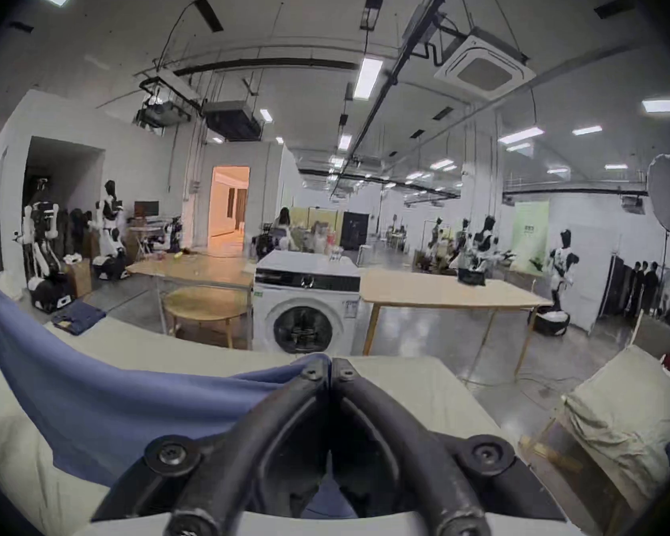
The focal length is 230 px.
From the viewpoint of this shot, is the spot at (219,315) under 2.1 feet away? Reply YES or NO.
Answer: NO.
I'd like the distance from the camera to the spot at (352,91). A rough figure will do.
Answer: 18 feet.
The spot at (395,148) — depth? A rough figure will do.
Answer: 28 feet.
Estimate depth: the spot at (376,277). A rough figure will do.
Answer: 5 feet.
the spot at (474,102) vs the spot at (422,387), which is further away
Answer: The spot at (474,102).
